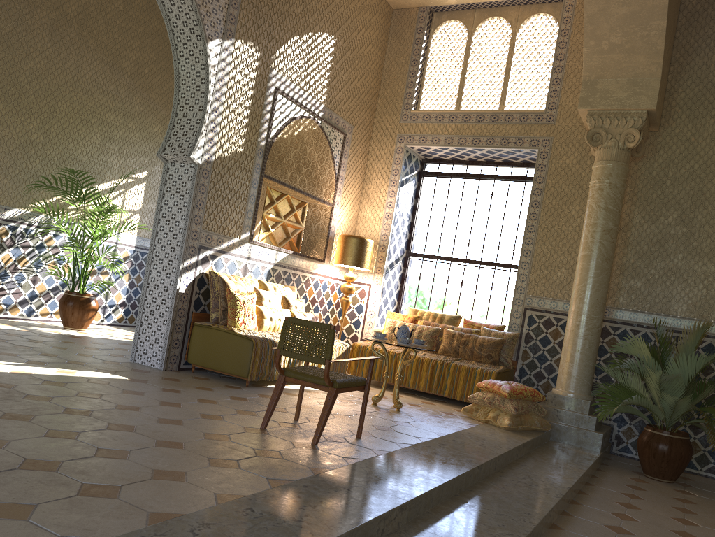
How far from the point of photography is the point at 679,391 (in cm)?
877

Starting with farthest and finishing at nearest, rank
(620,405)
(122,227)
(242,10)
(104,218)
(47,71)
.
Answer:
(122,227), (104,218), (47,71), (242,10), (620,405)

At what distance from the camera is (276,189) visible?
450 inches

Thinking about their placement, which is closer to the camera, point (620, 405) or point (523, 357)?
point (620, 405)

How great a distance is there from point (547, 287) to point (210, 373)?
20.7 feet

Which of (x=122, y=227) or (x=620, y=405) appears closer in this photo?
(x=620, y=405)

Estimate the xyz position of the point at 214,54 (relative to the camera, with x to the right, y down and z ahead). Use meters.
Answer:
(-2.11, -3.15, 9.33)

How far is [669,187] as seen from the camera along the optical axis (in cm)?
1082

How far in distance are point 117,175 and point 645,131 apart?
35.7 ft

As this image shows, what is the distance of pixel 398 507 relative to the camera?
4589mm

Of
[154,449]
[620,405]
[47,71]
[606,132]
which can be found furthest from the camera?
[47,71]

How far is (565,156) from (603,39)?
2214 millimetres

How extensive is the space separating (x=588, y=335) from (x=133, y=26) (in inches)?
458

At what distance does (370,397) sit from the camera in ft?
32.7

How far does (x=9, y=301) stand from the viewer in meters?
12.2

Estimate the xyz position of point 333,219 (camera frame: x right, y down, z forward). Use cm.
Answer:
(-50, -99, 1276)

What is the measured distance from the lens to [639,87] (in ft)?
33.6

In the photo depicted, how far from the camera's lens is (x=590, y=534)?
5860mm

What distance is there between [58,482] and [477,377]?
25.6 feet

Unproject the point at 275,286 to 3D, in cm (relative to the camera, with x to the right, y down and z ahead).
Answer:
(-145, 32, 1094)

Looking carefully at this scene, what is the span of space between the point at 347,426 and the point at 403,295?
22.7ft

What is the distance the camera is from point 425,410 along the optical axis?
9618mm
